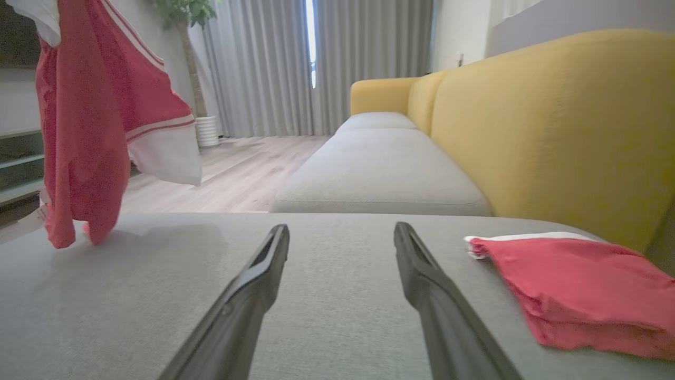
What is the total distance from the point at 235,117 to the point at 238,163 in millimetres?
1778

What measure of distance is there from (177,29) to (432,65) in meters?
2.996

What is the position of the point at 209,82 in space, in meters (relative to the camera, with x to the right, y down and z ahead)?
(-1.790, -1.788, 3.559)

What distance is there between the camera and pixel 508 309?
25.0cm

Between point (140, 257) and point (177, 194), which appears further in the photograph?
point (177, 194)

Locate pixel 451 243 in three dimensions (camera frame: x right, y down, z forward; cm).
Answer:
(15.7, 4.5, 36.2)

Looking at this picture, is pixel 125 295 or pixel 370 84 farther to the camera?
pixel 370 84

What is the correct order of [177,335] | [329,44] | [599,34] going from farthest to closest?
[329,44] → [599,34] → [177,335]

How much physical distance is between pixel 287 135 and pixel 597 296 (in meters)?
3.906

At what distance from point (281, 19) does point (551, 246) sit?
155.82 inches

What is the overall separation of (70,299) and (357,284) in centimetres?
32.8

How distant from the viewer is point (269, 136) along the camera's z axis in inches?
149.92

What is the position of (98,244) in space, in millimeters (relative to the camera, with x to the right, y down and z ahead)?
(-377, 52, 397)

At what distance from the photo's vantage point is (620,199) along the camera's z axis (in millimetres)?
492

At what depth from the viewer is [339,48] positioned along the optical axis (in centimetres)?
327.4

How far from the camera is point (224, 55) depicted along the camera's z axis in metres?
3.474

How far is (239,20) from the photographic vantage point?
3.285 m

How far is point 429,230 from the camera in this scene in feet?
1.303

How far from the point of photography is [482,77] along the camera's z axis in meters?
0.795

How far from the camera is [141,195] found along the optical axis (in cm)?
175.3

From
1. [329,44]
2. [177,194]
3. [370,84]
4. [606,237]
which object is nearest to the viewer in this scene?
[606,237]

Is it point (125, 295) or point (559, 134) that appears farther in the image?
point (559, 134)

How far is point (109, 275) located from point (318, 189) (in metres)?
0.456
